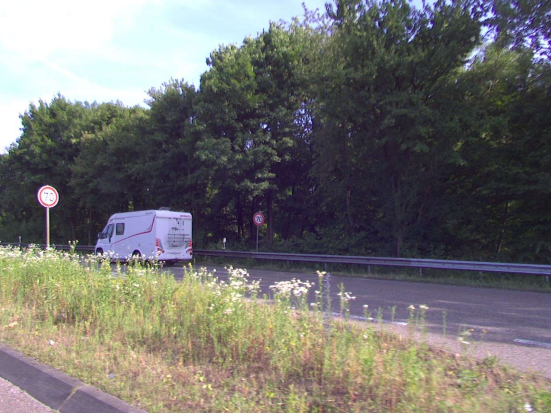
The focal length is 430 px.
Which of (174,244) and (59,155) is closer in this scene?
(174,244)

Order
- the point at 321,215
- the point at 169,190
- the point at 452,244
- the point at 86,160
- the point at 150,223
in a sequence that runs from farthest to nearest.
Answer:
1. the point at 86,160
2. the point at 169,190
3. the point at 321,215
4. the point at 452,244
5. the point at 150,223

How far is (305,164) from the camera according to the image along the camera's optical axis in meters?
26.3

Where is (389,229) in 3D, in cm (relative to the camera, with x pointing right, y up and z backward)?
(506, -99, -1930)

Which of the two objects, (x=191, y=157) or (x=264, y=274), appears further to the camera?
(x=191, y=157)

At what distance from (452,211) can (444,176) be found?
244cm

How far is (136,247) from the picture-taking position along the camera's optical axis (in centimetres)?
1984

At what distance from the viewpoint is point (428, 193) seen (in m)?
22.3

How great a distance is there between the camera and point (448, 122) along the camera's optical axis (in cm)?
1600

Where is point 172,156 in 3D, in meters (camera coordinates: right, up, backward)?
(-6.38, 3.00, -26.48)

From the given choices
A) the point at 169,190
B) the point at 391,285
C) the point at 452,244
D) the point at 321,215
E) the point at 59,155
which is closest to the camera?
the point at 391,285

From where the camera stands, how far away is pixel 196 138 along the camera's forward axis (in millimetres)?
24898

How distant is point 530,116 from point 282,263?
11743 millimetres

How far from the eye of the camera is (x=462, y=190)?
1056 inches

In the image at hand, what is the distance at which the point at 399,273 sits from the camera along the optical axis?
641 inches

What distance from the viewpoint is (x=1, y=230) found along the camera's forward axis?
54.0 meters

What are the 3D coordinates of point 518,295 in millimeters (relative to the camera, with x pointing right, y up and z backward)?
(6340, -2256, -11362)

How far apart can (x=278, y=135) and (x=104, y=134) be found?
46.4 feet

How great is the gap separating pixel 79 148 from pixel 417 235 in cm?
2822

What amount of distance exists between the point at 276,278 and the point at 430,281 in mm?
5214

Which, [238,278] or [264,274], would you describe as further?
[264,274]

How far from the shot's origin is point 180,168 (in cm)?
2729

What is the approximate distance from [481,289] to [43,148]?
37.4 m
